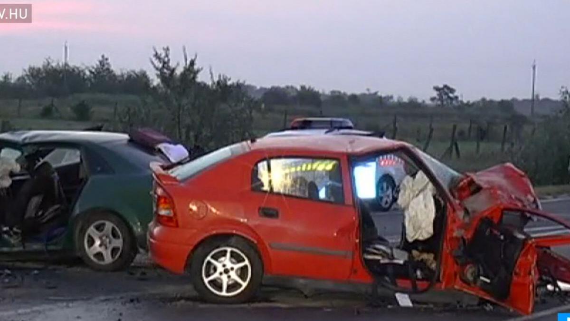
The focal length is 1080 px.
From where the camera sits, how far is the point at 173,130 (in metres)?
23.7

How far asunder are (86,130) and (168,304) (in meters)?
4.11

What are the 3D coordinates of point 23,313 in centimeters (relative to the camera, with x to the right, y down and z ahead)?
(-208, 121, 860)

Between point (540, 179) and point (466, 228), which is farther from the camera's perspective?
point (540, 179)

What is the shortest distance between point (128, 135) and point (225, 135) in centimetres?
1254

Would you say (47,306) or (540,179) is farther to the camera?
(540,179)

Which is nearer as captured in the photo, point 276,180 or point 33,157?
point 276,180

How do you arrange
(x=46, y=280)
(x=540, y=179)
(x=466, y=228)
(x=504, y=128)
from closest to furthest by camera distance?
(x=466, y=228)
(x=46, y=280)
(x=540, y=179)
(x=504, y=128)

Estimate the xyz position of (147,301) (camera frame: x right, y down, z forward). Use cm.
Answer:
(-116, 119, 914)

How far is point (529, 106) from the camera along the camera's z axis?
7488 cm

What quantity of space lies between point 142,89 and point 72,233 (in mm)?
17151

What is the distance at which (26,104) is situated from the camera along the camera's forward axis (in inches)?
1718

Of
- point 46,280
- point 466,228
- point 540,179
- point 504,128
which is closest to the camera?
point 466,228

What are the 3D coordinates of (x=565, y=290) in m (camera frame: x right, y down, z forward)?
(2.46, 1.14, 9.50)

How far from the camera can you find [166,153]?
11.4 m

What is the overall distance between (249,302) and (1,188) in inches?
134

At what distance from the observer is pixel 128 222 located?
34.2ft

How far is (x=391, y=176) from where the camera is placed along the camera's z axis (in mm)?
11211

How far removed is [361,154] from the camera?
902cm

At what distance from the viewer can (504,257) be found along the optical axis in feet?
27.9

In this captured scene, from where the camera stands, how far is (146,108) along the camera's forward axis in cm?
2459

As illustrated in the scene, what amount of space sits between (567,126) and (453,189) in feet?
73.8

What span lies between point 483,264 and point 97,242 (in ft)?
12.7
